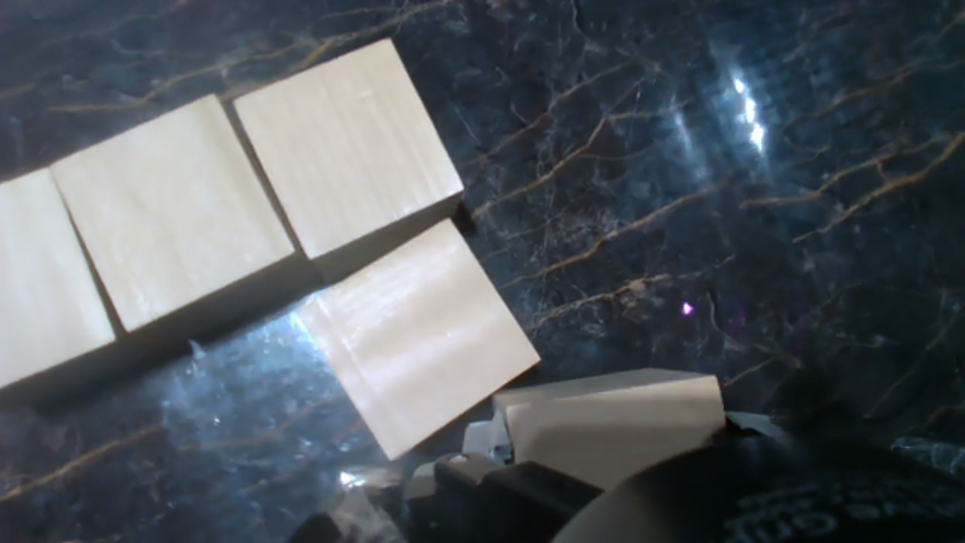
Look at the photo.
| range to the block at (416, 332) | 23 cm. |
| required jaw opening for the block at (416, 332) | 6 cm. |
